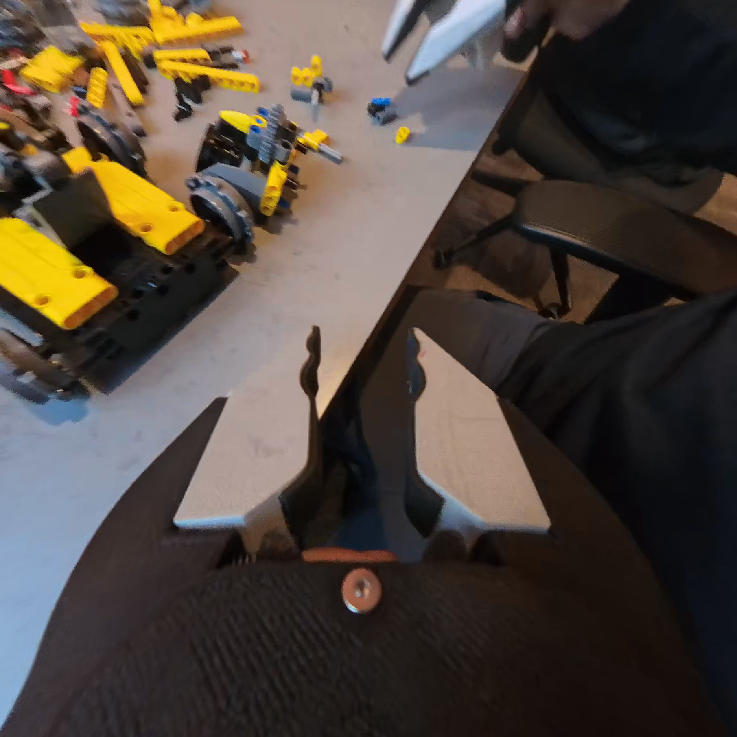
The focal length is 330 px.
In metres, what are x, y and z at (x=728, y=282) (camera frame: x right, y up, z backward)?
(0.319, 0.076, -0.293)

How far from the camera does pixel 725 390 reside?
0.484 ft

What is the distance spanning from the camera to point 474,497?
0.068 meters

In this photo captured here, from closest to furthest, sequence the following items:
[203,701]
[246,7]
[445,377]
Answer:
1. [203,701]
2. [445,377]
3. [246,7]

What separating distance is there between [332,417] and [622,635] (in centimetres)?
25.1

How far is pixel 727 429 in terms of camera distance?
0.459 ft

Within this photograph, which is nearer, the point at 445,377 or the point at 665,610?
the point at 665,610

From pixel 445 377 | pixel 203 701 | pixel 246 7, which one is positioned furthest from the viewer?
pixel 246 7

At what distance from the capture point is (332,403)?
0.169 metres

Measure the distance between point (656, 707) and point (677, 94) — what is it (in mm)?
378

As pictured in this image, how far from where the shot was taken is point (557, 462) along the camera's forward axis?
7.6 cm

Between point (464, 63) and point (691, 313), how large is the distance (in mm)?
304

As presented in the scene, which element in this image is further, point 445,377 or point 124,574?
point 445,377

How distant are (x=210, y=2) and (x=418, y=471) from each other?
16.28 inches

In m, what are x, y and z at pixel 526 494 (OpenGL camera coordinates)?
(0.033, -0.026, -0.069)

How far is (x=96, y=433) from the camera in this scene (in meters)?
0.144

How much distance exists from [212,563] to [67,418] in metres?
0.138

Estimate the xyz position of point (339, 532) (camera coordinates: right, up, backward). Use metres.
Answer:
(-0.022, -0.122, -0.247)

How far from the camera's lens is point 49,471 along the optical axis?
0.136 metres

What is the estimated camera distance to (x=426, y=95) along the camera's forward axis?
0.282 metres

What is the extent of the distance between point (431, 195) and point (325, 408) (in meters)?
0.174

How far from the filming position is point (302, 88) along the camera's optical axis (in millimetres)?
247
